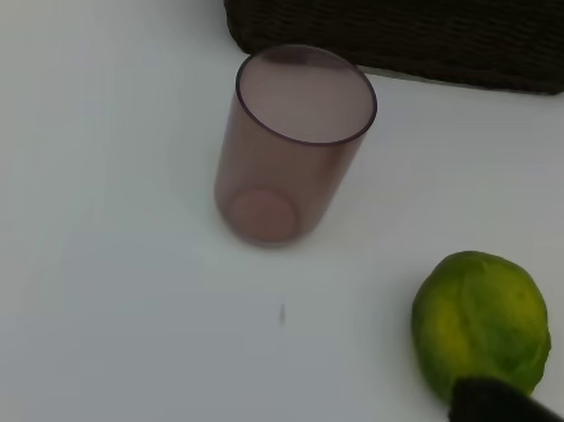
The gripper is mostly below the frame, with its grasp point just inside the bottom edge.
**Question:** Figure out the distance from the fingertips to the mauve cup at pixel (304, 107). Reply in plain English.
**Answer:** The mauve cup at pixel (304, 107) is located 0.302 metres from the end effector's fingertips.

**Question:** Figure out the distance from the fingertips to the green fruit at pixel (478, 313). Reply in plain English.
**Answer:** The green fruit at pixel (478, 313) is located 0.277 metres from the end effector's fingertips.

